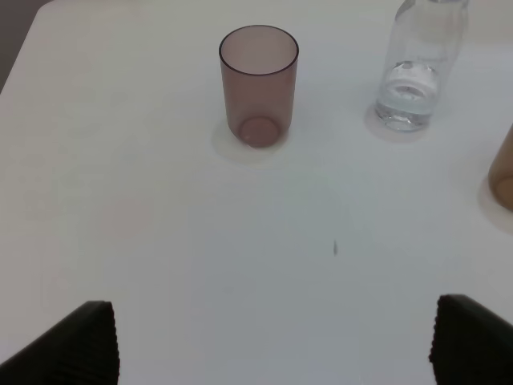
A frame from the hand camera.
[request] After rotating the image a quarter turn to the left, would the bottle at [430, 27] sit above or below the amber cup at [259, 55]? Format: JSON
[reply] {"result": "above"}
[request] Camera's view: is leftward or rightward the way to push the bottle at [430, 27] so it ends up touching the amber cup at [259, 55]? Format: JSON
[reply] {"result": "leftward"}
